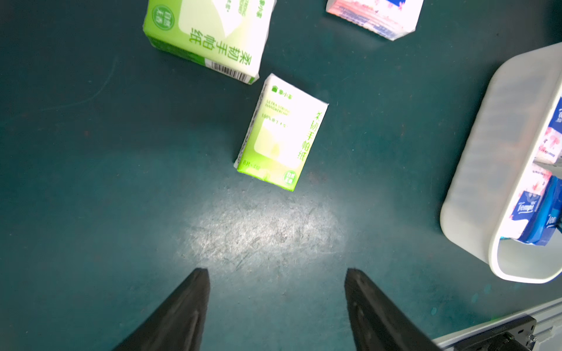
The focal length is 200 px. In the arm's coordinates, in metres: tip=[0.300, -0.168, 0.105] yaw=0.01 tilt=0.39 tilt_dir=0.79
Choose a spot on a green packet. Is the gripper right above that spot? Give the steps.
Green packet: pixel (281, 133)
Going straight down, the gripper lands at: (250, 208)
Gap right in the image ≈ 0.021 m
Gap up in the image ≈ 0.065 m
Image right, in the arm's axes = (cos(yaw), sin(yaw)) = (cos(0.01), sin(0.01)) = (1.000, 0.010)
Image up, in the arm's axes = (-sin(yaw), cos(yaw)) = (-0.010, 1.000)
Move = gap right × image right + gap up × image up = 0.021 × (1.000, 0.010) + 0.065 × (-0.010, 1.000) = (0.020, 0.065) m
New position = tip + move = (0.300, -0.168) + (0.020, 0.065) = (0.320, -0.103) m
Distance to move = √(0.020² + 0.065²) = 0.068 m
Lined up (within 0.02 m)? 0.068 ≥ 0.02, so no
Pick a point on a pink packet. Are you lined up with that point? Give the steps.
Pink packet: pixel (373, 15)
Going straight down, the gripper lands at: (250, 208)
Gap right in the image ≈ 0.099 m
Gap up in the image ≈ 0.151 m
Image right, in the arm's axes = (cos(yaw), sin(yaw)) = (cos(0.01), sin(0.01)) = (1.000, 0.010)
Image up, in the arm's axes = (-sin(yaw), cos(yaw)) = (-0.010, 1.000)
Move = gap right × image right + gap up × image up = 0.099 × (1.000, 0.010) + 0.151 × (-0.010, 1.000) = (0.097, 0.152) m
New position = tip + move = (0.300, -0.168) + (0.097, 0.152) = (0.397, -0.016) m
Distance to move = √(0.097² + 0.152²) = 0.180 m
Lined up (within 0.02 m)? 0.180 ≥ 0.02, so no
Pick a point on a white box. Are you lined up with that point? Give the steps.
White box: pixel (498, 158)
Going straight down, the gripper lands at: (250, 208)
Gap right in the image ≈ 0.243 m
Gap up in the image ≈ 0.040 m
Image right, in the arm's axes = (cos(yaw), sin(yaw)) = (cos(0.01), sin(0.01)) = (1.000, 0.010)
Image up, in the arm's axes = (-sin(yaw), cos(yaw)) = (-0.010, 1.000)
Move = gap right × image right + gap up × image up = 0.243 × (1.000, 0.010) + 0.040 × (-0.010, 1.000) = (0.243, 0.042) m
New position = tip + move = (0.300, -0.168) + (0.243, 0.042) = (0.543, -0.126) m
Distance to move = √(0.243² + 0.042²) = 0.247 m
Lined up (within 0.02 m)? 0.247 ≥ 0.02, so no
